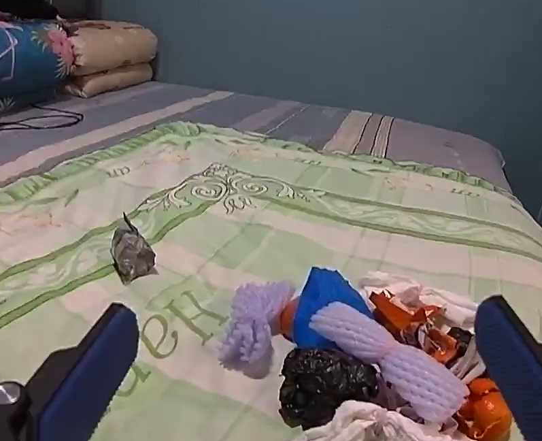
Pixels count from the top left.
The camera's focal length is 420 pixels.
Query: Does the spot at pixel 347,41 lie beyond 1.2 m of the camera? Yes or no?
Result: yes
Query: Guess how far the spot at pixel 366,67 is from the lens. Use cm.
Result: 174.6 cm
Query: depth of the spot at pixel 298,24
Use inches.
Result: 70.2 in
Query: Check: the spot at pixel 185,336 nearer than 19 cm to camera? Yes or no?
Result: no
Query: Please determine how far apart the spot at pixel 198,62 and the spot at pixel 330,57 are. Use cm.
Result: 69.7 cm
